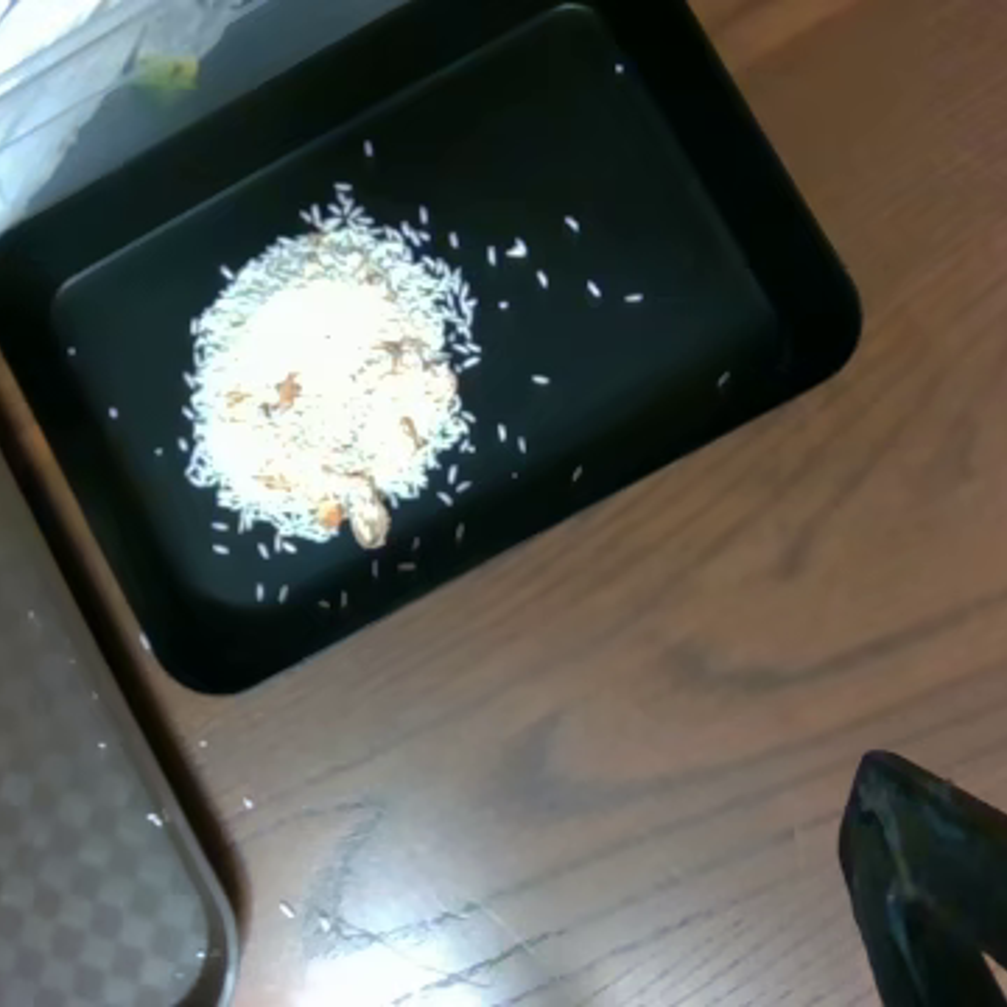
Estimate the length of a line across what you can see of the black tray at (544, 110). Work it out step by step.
Real size ≈ 27.8 cm
Opposite edges: (72, 483), (750, 120)
Size in pixels = √((750 − 72)² + (483 − 120)²) = 769 px
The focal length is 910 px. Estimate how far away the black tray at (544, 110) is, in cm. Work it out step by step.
Distance = focal length × real size ÷ size in pixels = 910 × 27.8 ÷ 769 = 32.9 cm
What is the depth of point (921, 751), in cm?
33.3
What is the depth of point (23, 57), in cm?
26.7
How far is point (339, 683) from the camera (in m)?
0.349
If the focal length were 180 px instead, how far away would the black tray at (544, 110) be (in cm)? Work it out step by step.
Distance = focal length × real size ÷ size in pixels = 180 × 27.8 ÷ 769 = 6.5 cm
